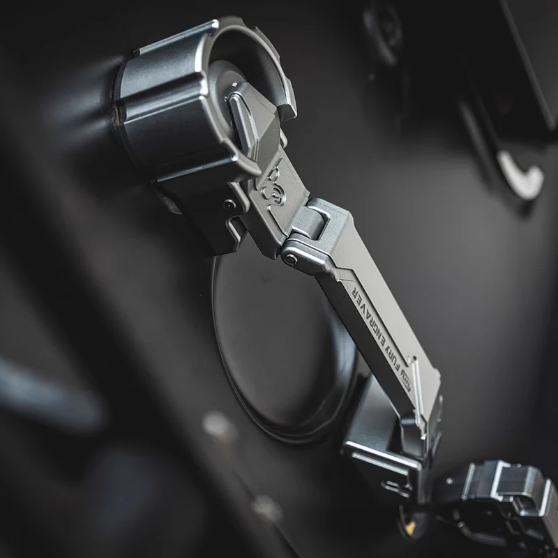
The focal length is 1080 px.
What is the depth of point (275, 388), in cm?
34.6
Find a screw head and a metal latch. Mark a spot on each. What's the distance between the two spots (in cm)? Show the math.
Screw head: at (220, 427), depth ≈ 31.1 cm
Metal latch: at (261, 195), depth ≈ 29.7 cm
Difference in the image plane ≈ 6.7 cm
Depth difference = 31.1 − 29.7 = 1.4 cm
Straight-line distance = √(difference in the image plane² + depth difference²) = √(6.7² + 1.4²) = 6.8 cm
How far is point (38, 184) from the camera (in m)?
0.268
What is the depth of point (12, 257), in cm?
26.4
